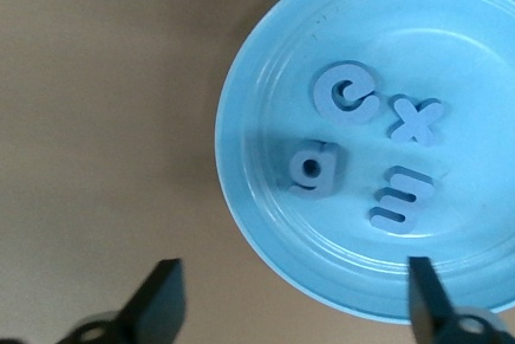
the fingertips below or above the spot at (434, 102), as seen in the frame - Below
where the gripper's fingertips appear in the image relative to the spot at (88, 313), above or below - Above
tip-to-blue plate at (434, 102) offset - Right 6.4cm, up 5.5cm, forward 6.5cm
